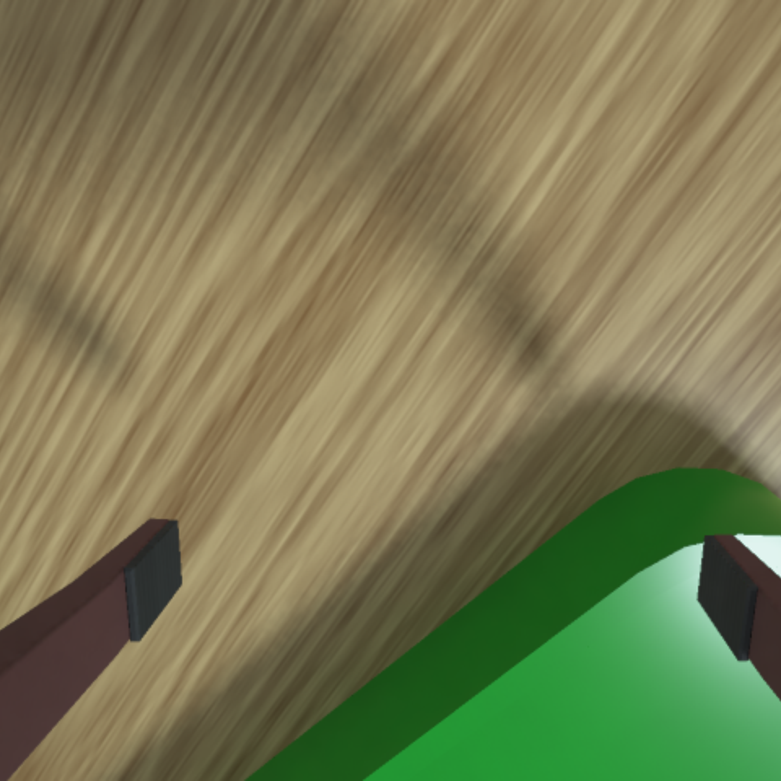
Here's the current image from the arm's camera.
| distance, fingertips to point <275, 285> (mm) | 73 |
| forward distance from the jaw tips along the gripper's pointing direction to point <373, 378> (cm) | 4 |
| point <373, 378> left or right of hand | left |
